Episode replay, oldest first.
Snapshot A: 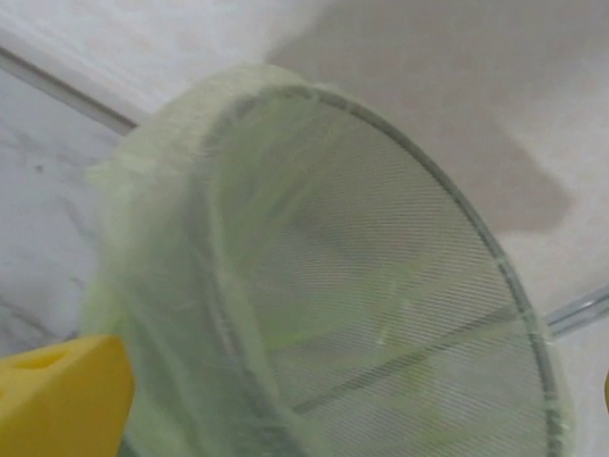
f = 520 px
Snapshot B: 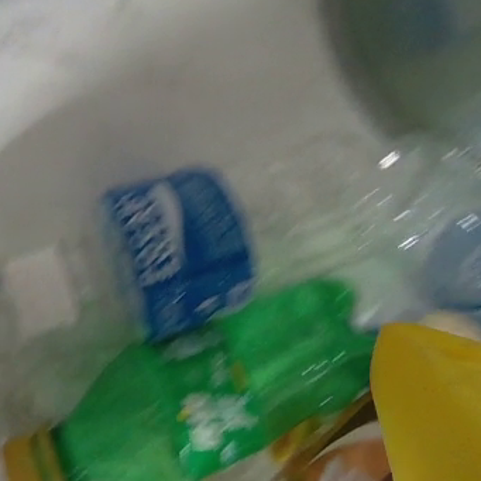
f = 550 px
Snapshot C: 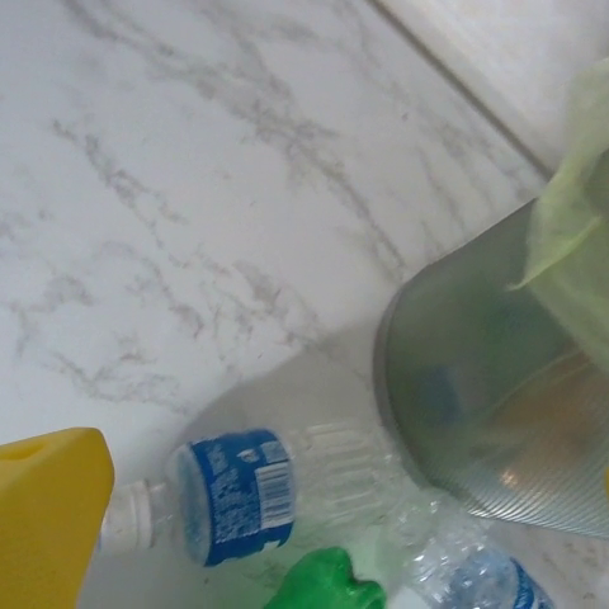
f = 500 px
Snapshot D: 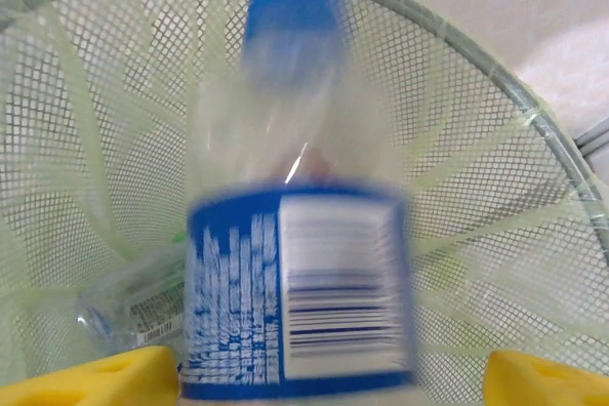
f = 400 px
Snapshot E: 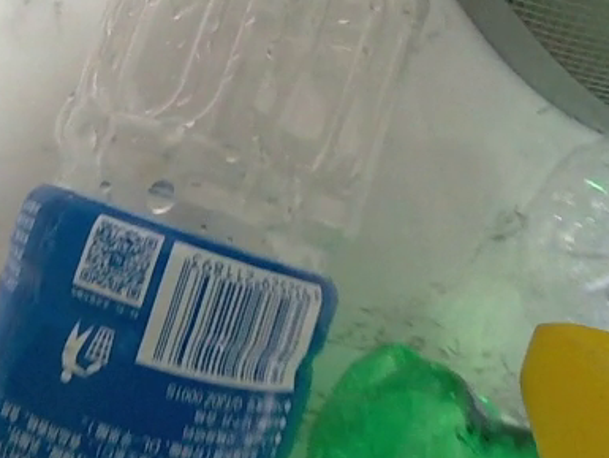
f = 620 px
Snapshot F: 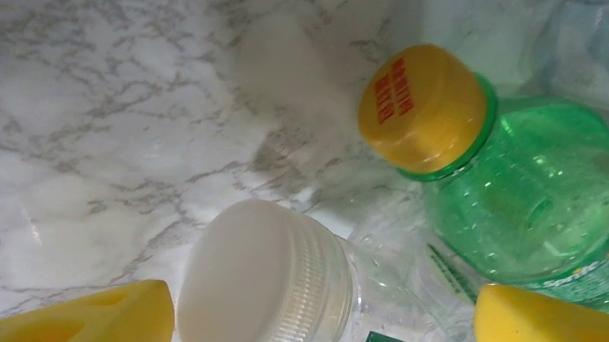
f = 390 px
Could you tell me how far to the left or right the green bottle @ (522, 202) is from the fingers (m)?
right by 0.051
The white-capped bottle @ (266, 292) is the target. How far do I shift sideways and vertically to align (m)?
left by 0.013, then up by 0.009
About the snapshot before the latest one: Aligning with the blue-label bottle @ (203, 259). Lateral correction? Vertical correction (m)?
left by 0.005, then up by 0.013
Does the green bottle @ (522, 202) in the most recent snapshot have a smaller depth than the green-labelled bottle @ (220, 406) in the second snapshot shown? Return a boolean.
True
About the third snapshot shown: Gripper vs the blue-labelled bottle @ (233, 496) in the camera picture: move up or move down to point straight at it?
down
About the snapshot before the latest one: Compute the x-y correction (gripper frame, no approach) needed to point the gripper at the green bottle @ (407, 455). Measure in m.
right by 0.033, then down by 0.036
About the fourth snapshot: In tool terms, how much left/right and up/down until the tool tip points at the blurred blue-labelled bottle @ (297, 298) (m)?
left by 0.008, then up by 0.016
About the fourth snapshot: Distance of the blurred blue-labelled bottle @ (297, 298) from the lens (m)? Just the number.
0.093
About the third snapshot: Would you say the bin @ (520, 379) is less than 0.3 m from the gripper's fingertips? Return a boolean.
True
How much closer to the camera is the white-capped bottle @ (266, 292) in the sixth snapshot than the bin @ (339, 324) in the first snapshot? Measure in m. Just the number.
0.368
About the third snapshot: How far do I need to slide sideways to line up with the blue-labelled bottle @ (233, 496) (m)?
left by 0.060
